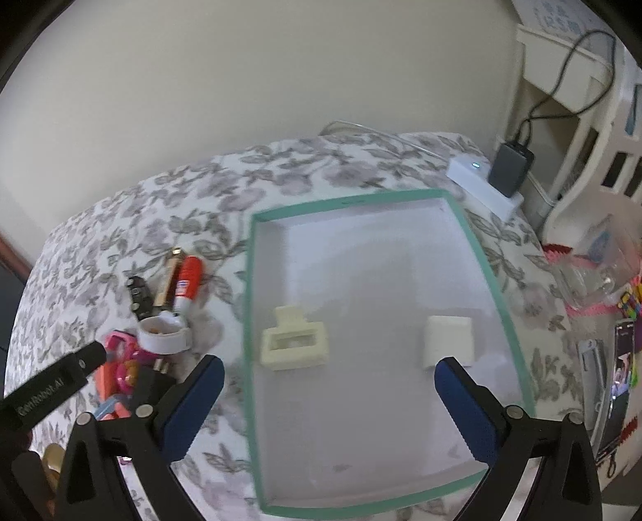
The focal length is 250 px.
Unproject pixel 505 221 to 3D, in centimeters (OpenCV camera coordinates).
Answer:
(24.1, -5.7, 26.8)

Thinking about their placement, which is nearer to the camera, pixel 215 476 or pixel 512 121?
pixel 215 476

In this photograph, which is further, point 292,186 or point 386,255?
point 292,186

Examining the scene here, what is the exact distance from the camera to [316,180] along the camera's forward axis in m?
0.340

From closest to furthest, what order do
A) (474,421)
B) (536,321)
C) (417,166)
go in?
(474,421) → (536,321) → (417,166)

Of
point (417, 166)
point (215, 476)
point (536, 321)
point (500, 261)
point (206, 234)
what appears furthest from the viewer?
point (417, 166)

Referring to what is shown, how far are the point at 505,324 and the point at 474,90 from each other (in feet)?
1.445

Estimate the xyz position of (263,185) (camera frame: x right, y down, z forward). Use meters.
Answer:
(-0.083, -0.110, 0.350)

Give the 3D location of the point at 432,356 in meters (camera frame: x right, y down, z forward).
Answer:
(0.084, 0.071, 0.168)

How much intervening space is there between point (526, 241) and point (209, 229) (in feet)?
1.372

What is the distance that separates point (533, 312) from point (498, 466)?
24.2 cm

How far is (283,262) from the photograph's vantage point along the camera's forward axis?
266 millimetres

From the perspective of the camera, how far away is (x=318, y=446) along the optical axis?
6.36 inches

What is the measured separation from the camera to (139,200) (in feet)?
1.332

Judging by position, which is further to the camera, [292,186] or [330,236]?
[292,186]

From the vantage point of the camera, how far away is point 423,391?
0.175 metres

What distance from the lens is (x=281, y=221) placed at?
286 mm

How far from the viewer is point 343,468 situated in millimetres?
148

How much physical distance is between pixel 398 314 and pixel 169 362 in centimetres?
23.7

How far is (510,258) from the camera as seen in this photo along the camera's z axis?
0.777ft

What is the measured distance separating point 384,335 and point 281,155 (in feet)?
1.067

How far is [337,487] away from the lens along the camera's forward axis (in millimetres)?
139

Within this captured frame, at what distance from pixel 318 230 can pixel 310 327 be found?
0.403 feet
